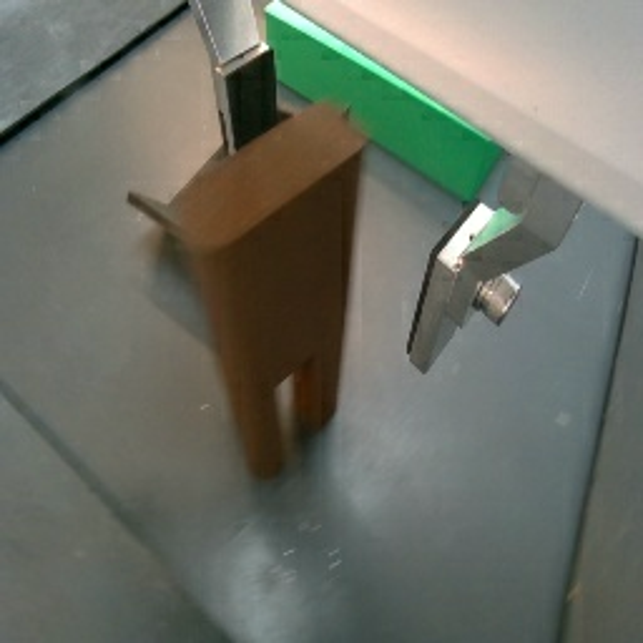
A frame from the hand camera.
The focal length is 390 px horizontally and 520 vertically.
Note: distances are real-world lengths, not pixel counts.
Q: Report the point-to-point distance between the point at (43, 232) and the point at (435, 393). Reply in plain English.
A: It's about 31.2 centimeters.
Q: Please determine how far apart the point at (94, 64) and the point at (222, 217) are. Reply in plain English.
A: The distance is about 38.9 centimeters.
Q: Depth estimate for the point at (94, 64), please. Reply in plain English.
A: It's roughly 39.6 centimeters from the lens.
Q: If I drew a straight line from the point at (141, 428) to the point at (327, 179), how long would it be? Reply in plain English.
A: Straight line: 18.3 centimeters.
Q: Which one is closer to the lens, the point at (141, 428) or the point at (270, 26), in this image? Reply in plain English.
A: The nearer one is the point at (141, 428).
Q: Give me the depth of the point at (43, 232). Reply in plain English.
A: Roughly 30.8 centimeters.
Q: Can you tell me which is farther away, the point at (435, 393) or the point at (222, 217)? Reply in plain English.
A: I'd go with the point at (435, 393).
